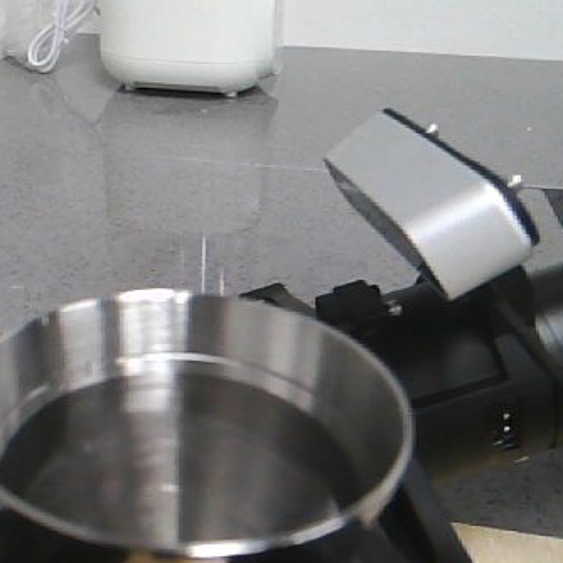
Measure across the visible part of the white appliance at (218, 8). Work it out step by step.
Physical size ~ 20.4 cm
Opposite edges: (101, 8), (282, 8)
Apparent size = 282 - 101 = 181 px
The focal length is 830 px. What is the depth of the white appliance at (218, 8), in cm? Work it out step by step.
Distance = focal length * physical size / apparent size = 830 * 20.4 / 181 = 93.5 cm
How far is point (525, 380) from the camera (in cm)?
24.7
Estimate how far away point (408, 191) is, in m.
0.21
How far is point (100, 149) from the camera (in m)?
0.77
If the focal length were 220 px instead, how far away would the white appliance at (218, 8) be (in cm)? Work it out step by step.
Distance = focal length * physical size / apparent size = 220 * 20.4 / 181 = 24.8 cm
